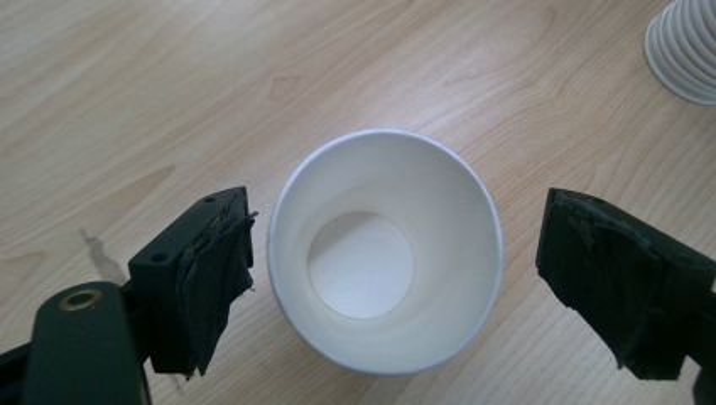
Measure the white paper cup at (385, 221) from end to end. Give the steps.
Physical size ≈ 7.3 cm
Edges: (385, 130), (385, 373)
Size in pixels = 373 − 130 = 243 px
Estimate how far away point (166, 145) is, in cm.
19.4
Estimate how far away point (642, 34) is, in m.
0.241
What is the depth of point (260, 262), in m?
0.182
